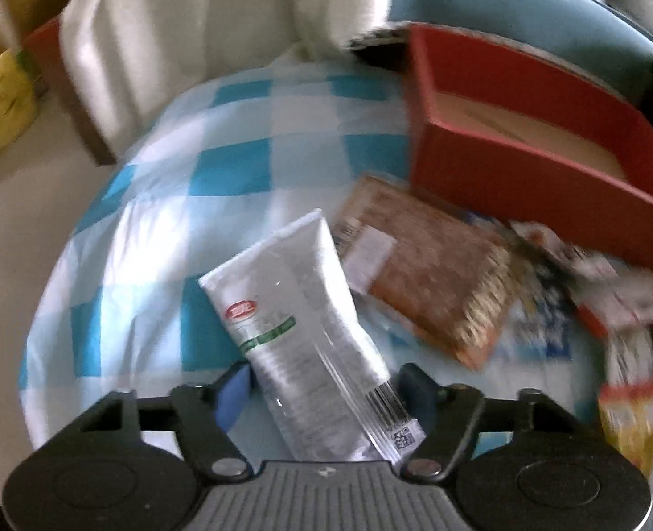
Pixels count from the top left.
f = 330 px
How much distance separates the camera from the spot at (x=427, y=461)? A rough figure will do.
About 59 mm.
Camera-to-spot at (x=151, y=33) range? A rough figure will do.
About 245 mm.
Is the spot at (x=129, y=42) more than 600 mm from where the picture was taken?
No.
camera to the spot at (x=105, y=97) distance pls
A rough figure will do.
About 284 mm.
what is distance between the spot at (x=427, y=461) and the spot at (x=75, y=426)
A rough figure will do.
About 87 mm.
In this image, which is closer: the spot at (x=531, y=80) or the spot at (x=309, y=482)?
The spot at (x=309, y=482).
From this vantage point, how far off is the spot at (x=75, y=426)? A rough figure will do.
About 60 mm.
